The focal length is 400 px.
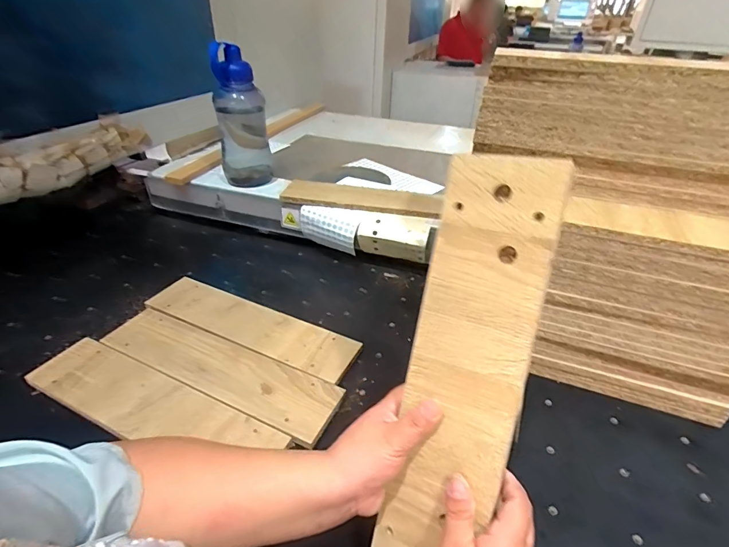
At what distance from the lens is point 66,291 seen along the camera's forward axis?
0.687 meters

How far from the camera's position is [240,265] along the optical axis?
0.786 m

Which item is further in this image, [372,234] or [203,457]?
[372,234]

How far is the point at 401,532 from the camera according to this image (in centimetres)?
34.4

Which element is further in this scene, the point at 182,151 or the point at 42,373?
the point at 182,151

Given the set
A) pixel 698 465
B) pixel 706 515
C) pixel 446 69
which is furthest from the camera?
pixel 446 69

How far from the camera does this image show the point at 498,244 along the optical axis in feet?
1.032

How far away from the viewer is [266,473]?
32.4 centimetres

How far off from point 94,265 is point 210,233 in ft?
0.743

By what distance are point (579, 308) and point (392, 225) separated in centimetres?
34.7

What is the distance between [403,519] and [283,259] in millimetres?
564

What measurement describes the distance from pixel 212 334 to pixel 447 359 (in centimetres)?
42.0

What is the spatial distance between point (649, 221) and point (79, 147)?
2.963ft

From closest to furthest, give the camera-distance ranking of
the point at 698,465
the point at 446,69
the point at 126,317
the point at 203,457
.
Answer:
the point at 203,457
the point at 698,465
the point at 126,317
the point at 446,69

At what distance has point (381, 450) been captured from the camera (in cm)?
32.1

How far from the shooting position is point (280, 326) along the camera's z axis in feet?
2.096

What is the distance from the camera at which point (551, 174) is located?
293 millimetres

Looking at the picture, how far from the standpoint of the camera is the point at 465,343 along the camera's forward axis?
0.323 meters

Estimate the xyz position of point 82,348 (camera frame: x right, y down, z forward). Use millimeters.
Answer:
(-403, 107, 568)

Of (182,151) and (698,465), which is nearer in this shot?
(698,465)

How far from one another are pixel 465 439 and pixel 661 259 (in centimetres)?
32.5

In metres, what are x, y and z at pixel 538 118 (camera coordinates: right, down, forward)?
(0.220, -0.195, 0.502)

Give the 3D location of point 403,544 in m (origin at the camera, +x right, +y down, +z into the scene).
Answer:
(0.034, 0.233, 0.342)
